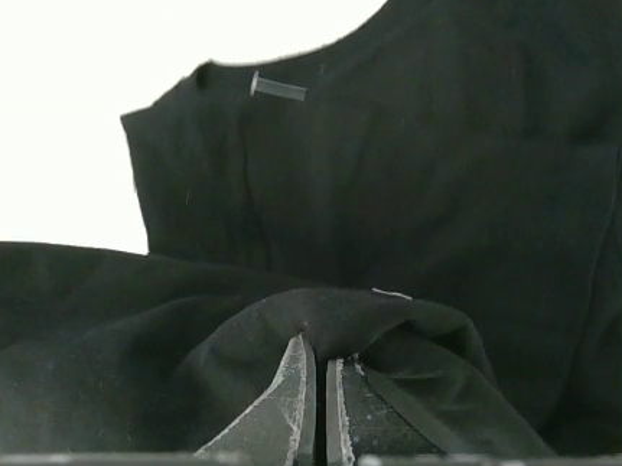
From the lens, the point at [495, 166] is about 25 centimetres away.
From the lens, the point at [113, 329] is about 20 centimetres away.
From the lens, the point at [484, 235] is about 25 centimetres away.
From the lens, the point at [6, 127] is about 48 centimetres away.
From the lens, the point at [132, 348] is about 19 centimetres away.
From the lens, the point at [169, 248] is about 36 centimetres away.
